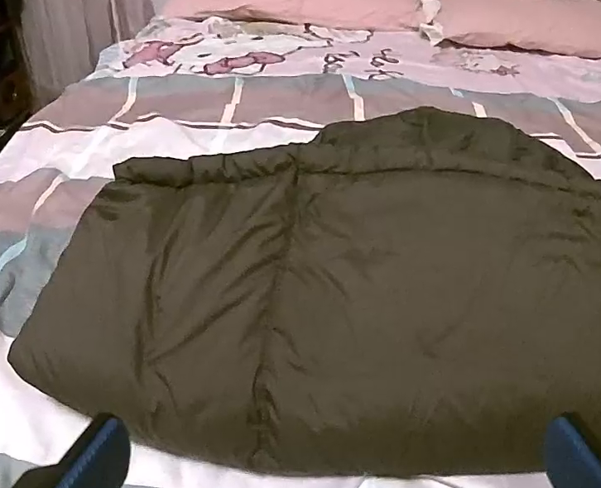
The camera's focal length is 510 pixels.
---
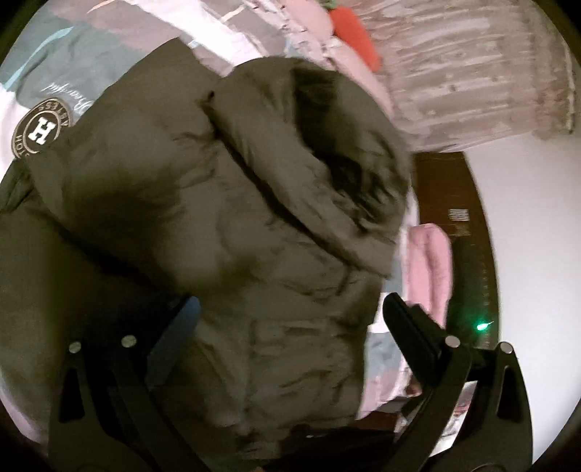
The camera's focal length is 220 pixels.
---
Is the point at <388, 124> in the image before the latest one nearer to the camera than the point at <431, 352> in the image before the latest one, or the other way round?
The point at <431, 352> in the image before the latest one
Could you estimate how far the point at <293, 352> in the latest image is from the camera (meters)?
Approx. 0.269 meters
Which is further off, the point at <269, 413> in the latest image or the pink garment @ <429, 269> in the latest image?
The pink garment @ <429, 269> in the latest image
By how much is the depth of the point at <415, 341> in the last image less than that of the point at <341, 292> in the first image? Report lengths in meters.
0.241 meters
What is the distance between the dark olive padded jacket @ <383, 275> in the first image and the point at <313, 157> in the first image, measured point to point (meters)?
Approx. 0.111 meters
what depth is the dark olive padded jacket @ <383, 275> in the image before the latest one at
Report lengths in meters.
Approx. 0.314 meters
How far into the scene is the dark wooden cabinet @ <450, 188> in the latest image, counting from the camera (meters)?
Approx. 1.422 meters
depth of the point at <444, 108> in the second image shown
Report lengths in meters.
Approx. 1.186 meters
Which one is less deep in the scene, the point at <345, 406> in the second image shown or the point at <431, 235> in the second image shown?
The point at <345, 406> in the second image shown
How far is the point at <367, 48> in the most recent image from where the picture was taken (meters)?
Approx. 0.922 meters
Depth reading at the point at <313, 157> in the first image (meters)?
Approx. 0.375 meters
